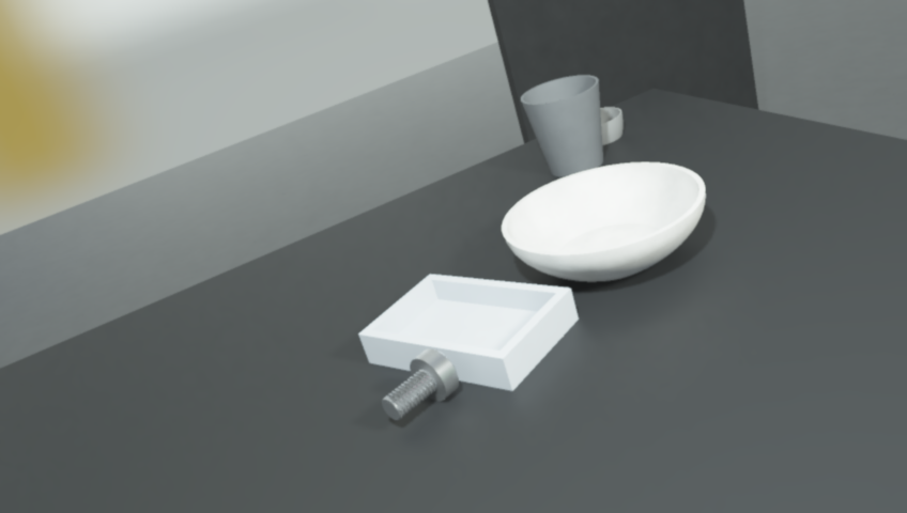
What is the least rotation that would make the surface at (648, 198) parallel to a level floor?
47°

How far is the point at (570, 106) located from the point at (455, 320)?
314 mm

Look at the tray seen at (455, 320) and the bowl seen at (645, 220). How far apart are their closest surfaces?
17 mm

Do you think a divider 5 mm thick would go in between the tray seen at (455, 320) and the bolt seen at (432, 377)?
Yes

